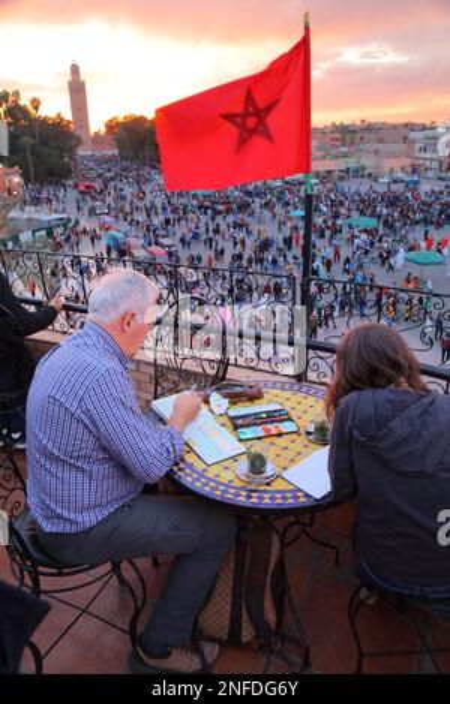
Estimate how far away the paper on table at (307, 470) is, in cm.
188.1
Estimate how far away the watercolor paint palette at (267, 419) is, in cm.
224.8
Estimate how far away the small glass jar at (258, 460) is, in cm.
184.9
